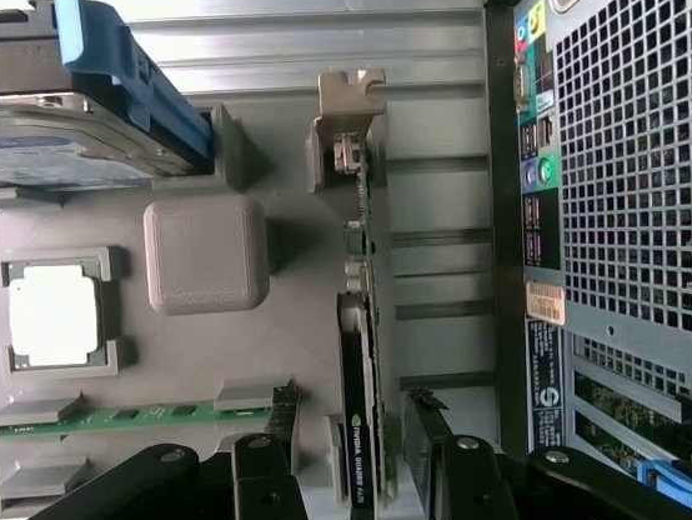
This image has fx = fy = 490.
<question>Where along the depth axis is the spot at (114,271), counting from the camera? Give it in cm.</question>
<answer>24.6cm</answer>
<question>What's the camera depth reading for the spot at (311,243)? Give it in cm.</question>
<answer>26.2cm</answer>
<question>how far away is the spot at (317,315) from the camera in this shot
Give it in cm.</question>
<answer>26.4cm</answer>
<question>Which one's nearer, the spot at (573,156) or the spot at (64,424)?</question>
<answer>the spot at (573,156)</answer>
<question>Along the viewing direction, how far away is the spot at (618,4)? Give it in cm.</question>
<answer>16.8cm</answer>
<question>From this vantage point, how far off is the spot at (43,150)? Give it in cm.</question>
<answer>15.3cm</answer>
